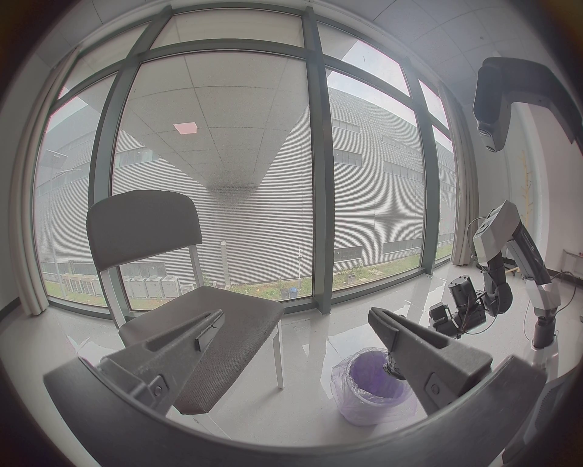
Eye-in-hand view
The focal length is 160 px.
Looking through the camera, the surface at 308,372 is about 56.8 cm away.
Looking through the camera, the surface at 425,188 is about 132.6 cm away.
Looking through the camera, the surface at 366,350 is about 45.5 cm away.
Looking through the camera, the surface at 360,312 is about 100.0 cm away.
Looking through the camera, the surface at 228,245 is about 92.0 cm away.
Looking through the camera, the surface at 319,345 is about 74.1 cm away.
